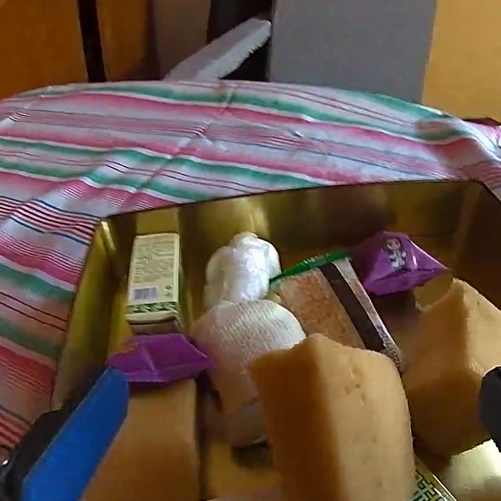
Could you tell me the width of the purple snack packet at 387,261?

4.3 cm

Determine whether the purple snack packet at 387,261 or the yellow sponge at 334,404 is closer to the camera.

The yellow sponge

